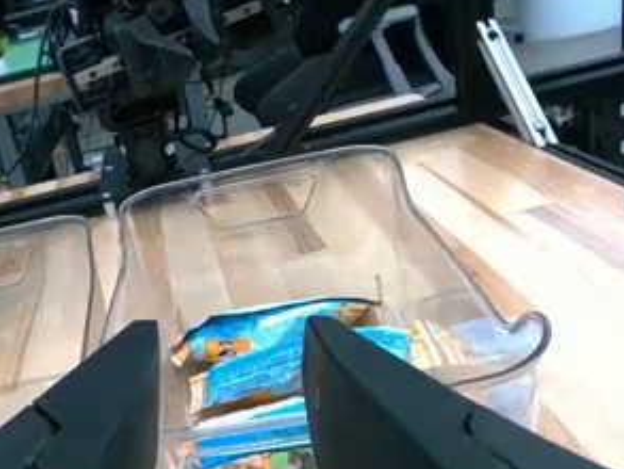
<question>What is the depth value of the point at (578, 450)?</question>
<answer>0.336 m</answer>
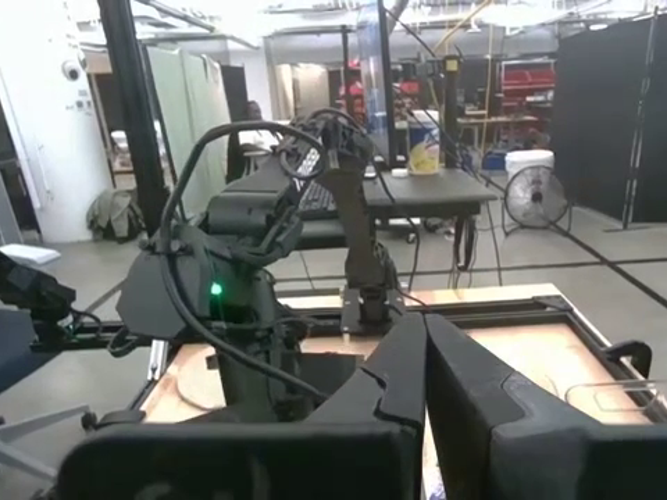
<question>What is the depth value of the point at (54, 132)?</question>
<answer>3.859 m</answer>
